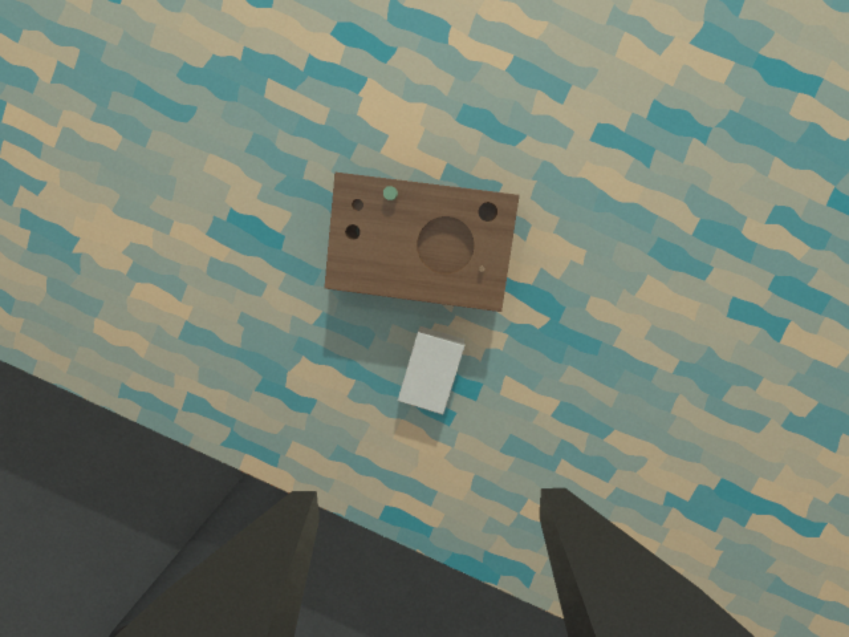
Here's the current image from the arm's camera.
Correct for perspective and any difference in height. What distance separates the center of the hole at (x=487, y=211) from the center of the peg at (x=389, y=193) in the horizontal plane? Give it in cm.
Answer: 7.7
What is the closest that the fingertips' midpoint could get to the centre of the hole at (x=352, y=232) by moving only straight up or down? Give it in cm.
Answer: 9.4
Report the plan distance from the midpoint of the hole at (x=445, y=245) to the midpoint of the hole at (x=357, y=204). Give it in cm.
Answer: 7.6
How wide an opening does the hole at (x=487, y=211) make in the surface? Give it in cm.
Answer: 1.5
